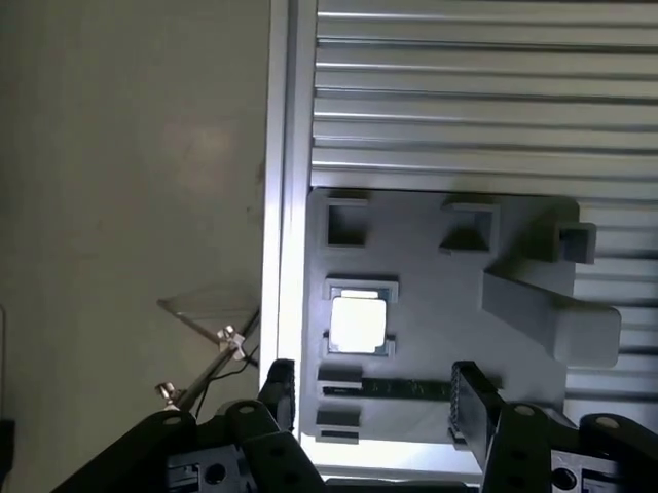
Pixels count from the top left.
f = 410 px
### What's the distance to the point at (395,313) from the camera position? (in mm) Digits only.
325

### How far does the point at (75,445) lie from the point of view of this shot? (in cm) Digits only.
118.8

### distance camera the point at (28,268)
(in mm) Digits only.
1159

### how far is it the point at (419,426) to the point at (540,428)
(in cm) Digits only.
25.8

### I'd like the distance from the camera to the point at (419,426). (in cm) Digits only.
33.0

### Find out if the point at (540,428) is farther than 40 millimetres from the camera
yep

